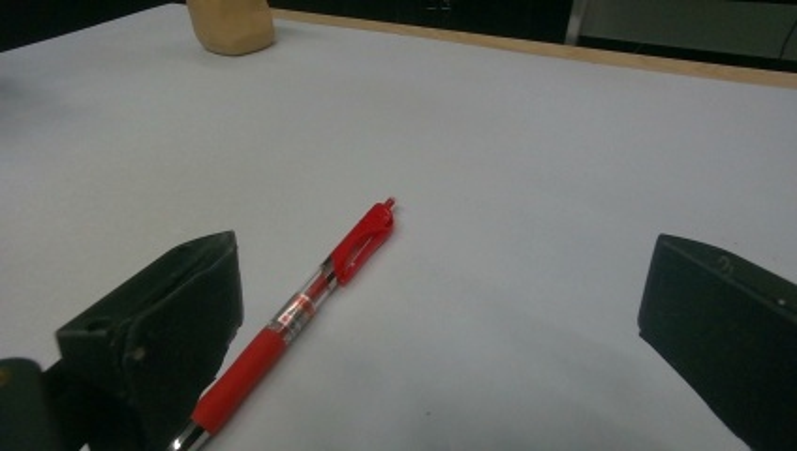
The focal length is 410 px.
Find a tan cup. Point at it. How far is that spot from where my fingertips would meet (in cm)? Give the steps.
Where the fingertips would meet: pixel (430, 249), depth ≈ 11.2 cm
Tan cup: pixel (234, 23), depth ≈ 40.3 cm
Forward = object depth - fingertip depth = 40.3 - 11.2 = 29.1 cm
Right of the fingertips ≈ -17.1 cm
Down from the fingertips ≈ -20.7 cm
Distance = √(forward² + right² + down²) = √(29.1² + (-17.1)² + (-20.7)²) = 39.6 cm
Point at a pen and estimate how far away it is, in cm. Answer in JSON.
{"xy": [217, 404], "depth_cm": 13.7}
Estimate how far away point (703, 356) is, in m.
0.07
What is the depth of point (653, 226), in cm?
20.7
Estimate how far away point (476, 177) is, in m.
0.24
